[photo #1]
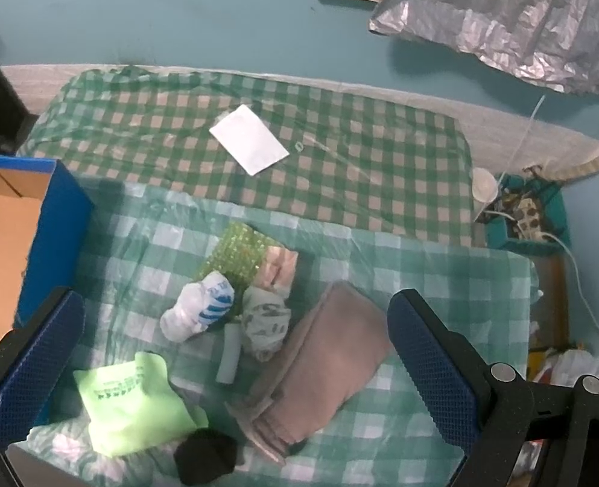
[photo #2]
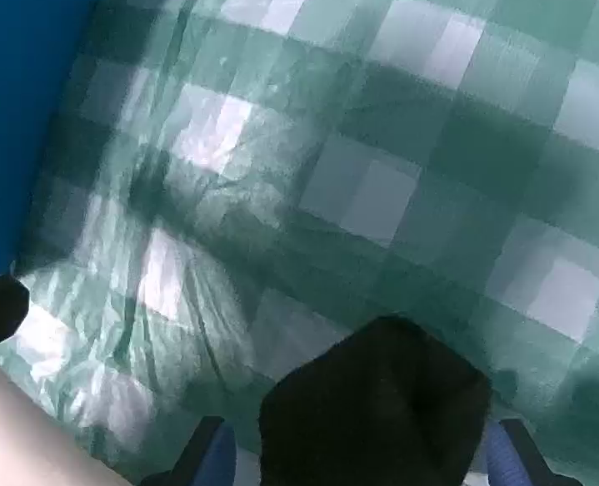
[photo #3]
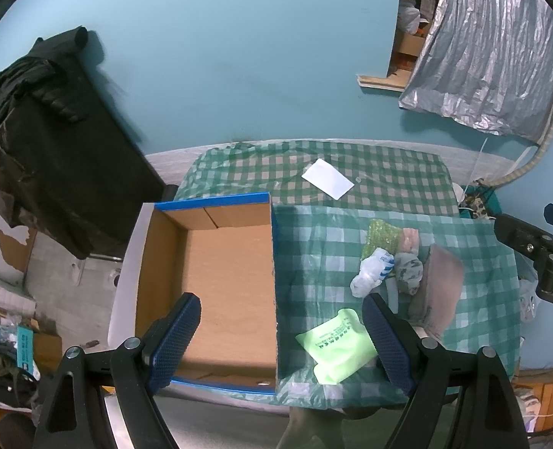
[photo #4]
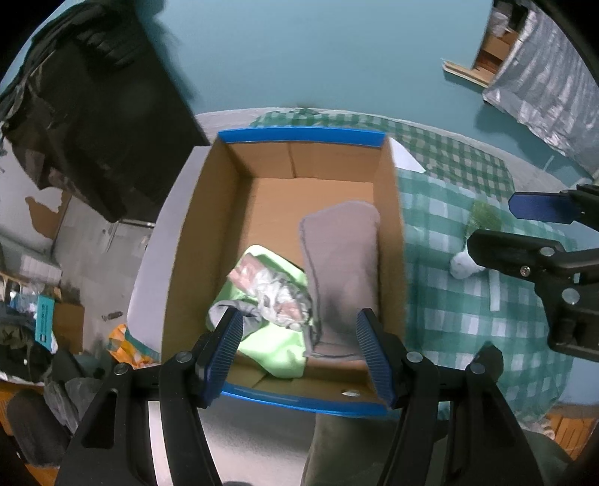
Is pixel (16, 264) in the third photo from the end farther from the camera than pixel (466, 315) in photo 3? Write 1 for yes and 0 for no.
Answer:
0
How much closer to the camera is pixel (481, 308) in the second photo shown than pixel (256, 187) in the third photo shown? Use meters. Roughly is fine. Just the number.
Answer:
0.78
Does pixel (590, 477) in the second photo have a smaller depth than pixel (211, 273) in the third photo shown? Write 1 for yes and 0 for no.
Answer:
1
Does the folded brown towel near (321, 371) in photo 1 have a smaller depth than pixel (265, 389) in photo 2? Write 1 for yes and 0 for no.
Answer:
0
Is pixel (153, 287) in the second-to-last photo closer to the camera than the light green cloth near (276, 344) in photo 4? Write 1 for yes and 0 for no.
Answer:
0
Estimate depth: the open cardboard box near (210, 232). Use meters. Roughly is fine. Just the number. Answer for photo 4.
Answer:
0.28
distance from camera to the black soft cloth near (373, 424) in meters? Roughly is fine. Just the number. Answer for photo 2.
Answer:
0.12
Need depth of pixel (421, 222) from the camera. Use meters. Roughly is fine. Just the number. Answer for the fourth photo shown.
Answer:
0.31
